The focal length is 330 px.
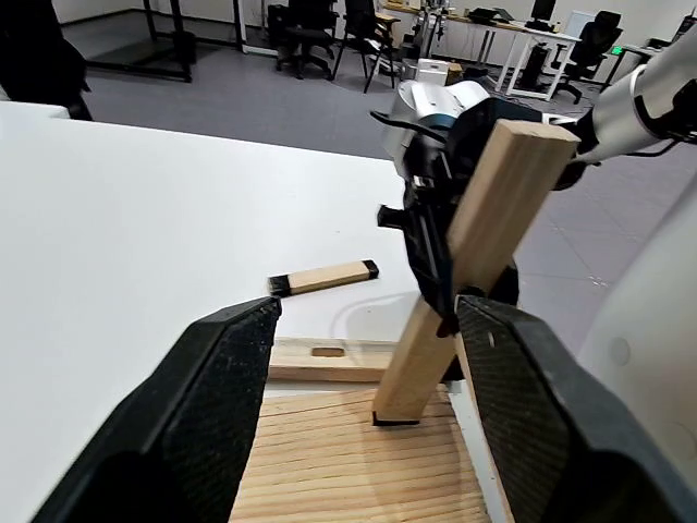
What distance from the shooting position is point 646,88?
274mm

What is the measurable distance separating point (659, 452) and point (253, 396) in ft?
0.252

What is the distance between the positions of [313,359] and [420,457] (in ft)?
0.364

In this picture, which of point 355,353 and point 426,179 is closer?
point 426,179

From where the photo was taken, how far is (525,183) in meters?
0.144

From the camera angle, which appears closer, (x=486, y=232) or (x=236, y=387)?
(x=236, y=387)

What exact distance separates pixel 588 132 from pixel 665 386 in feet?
0.797

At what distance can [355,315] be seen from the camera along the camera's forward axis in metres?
0.354

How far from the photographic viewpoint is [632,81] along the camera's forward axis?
0.285 m

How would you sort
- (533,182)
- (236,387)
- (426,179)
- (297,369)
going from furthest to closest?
(297,369) → (426,179) → (533,182) → (236,387)

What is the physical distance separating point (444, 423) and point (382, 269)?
19.8cm

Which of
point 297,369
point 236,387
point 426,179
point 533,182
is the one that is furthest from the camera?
point 297,369

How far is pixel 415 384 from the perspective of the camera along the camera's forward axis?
222 millimetres

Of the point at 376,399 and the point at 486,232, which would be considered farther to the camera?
the point at 376,399

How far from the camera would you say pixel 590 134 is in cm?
31.7

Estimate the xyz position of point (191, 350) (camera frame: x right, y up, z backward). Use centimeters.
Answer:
(-3.3, -1.3, -6.5)

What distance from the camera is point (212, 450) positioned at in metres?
0.062

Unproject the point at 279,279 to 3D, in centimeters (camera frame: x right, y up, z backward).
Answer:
(-8.4, 0.3, -35.0)

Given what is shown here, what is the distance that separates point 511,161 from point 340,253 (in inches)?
11.56

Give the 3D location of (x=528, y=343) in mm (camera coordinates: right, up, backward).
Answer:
(33, -12, -65)

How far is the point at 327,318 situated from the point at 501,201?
23.1 cm

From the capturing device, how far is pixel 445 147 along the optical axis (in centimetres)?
20.6

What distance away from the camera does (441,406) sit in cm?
26.9
